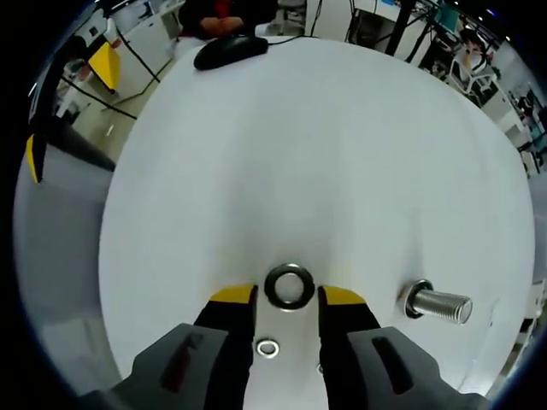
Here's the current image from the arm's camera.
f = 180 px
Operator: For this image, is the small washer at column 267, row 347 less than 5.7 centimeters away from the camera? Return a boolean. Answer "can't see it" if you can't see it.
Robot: False
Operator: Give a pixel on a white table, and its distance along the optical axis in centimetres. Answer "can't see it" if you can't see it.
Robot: column 283, row 153, 14.8 centimeters
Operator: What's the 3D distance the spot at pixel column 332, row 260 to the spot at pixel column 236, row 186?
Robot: About 9.4 centimeters, straight-line.
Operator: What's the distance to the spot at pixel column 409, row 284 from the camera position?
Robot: The depth is 11.6 centimeters.
